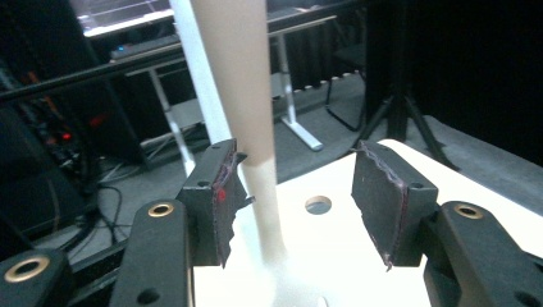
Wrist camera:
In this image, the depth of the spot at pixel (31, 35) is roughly 144.4cm.
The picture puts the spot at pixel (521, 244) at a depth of 37.3cm.
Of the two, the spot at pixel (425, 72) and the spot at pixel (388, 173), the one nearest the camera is the spot at pixel (388, 173).
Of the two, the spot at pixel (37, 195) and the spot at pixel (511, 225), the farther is the spot at pixel (37, 195).
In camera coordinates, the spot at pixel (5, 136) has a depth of 112.2cm.
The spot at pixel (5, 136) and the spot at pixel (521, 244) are 161.5cm apart.
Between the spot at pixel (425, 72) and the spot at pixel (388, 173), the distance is 151.4cm.
